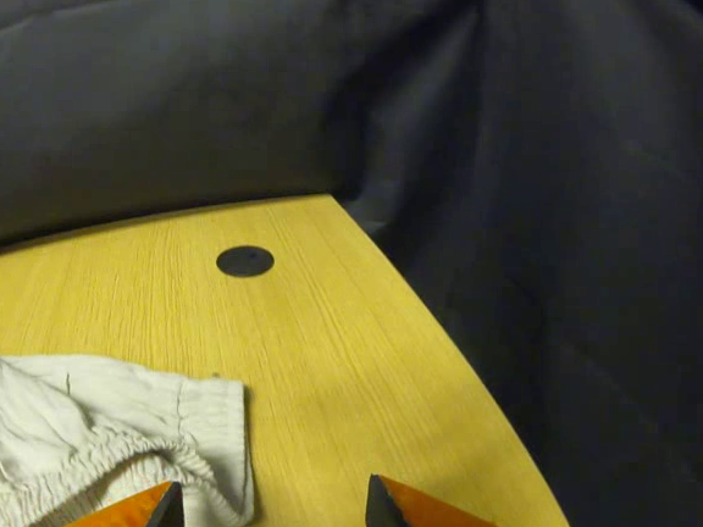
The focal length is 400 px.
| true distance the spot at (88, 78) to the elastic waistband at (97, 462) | 36.1 cm |
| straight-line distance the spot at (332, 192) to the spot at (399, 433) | 35.0 cm |
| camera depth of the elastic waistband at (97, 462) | 14.5 cm |
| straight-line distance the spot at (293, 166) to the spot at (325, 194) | 6.9 cm |
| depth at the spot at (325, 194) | 49.1 cm |
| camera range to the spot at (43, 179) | 30.0 cm |
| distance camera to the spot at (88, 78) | 26.5 cm |
